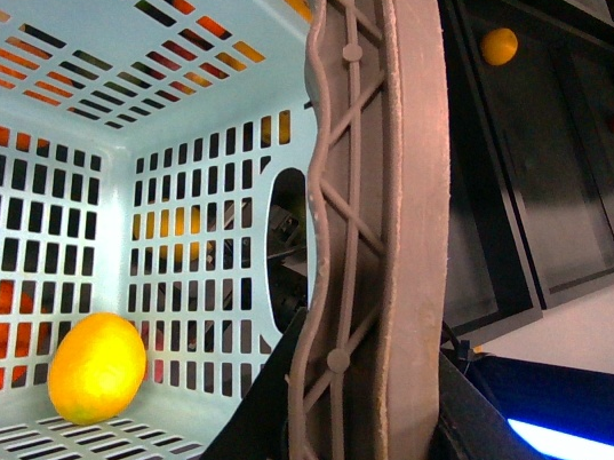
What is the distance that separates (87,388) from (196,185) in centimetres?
15.4

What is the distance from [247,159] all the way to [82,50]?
0.118 meters

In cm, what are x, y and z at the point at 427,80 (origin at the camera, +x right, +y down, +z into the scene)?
(2.0, -2.5, 7.7)

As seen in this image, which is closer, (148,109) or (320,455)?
(320,455)

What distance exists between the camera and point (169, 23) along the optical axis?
9.89 inches

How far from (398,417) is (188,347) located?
0.280 metres

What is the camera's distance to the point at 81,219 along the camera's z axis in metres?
0.342

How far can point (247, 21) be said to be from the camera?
9.83 inches

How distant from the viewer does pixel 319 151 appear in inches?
2.93

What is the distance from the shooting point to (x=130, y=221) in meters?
0.357

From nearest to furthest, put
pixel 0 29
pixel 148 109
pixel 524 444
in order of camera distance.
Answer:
pixel 524 444 < pixel 0 29 < pixel 148 109

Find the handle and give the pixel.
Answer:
(289, 191)

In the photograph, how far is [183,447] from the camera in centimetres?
27.4

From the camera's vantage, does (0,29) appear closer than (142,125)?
Yes

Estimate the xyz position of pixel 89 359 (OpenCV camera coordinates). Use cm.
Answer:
(-13.8, 8.2, 28.9)

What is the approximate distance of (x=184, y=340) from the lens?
1.051 feet

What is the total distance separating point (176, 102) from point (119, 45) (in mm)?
65

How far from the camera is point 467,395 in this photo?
74mm
